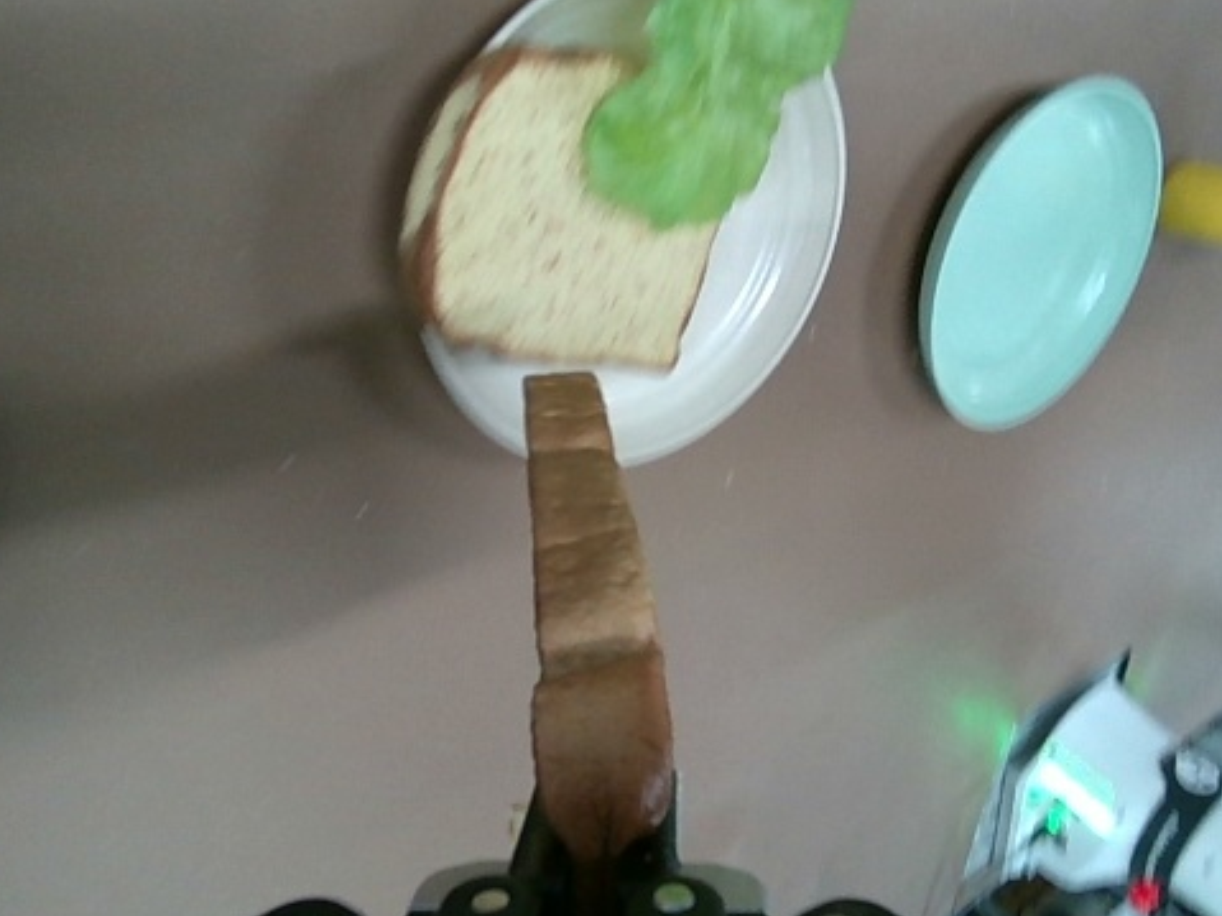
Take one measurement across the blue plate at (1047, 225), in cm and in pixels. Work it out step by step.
Real size ~ 20.5 cm
Edge pixels: (961, 419), (1118, 78)
Size in pixels = sqrt((1118 - 961)**2 + (419 - 78)**2) = 375 px
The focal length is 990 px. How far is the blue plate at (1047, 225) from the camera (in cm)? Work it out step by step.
Distance = focal length * real size / size in pixels = 990 * 20.5 / 375 = 54.1 cm
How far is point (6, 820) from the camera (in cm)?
36.0
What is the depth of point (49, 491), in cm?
32.1
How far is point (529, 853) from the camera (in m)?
0.131
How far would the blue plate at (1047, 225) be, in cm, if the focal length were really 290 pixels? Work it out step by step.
Distance = focal length * real size / size in pixels = 290 * 20.5 / 375 = 15.9 cm
